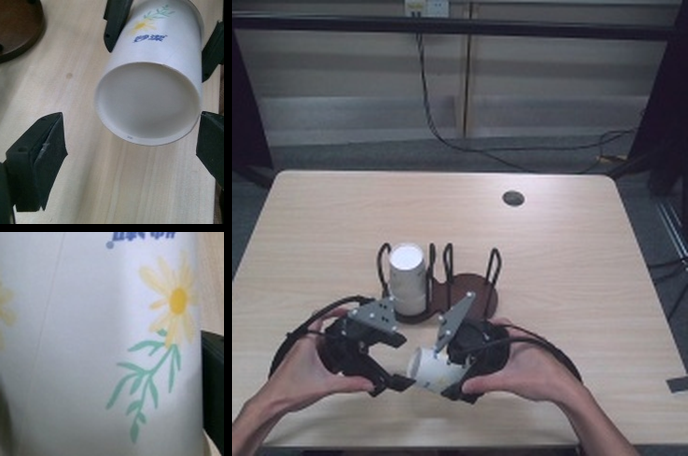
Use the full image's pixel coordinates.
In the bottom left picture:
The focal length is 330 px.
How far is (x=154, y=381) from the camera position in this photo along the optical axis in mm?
63

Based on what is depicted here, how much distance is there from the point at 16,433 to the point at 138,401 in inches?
1.03

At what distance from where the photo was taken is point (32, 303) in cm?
5.9

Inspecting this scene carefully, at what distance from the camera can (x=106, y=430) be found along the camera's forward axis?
0.062 m

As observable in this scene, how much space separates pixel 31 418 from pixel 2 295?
0.081 feet

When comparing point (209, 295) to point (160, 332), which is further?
point (209, 295)

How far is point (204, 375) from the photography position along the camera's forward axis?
86mm

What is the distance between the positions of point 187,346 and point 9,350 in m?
0.035

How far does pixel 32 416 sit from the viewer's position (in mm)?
64

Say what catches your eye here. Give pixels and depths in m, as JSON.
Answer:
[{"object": "paper cup", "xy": [89, 323], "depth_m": 0.058}]

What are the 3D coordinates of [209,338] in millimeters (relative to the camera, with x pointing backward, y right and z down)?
(-89, 24, -1)

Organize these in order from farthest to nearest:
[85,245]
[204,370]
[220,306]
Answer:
[220,306], [204,370], [85,245]

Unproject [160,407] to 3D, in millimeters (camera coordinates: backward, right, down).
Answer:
(-65, 9, 12)

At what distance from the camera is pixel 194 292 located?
67 mm

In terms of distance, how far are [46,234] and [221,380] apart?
5.0 cm

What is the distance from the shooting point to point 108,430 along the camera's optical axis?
62 mm

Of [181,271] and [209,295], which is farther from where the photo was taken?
[209,295]

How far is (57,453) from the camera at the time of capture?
0.208 feet
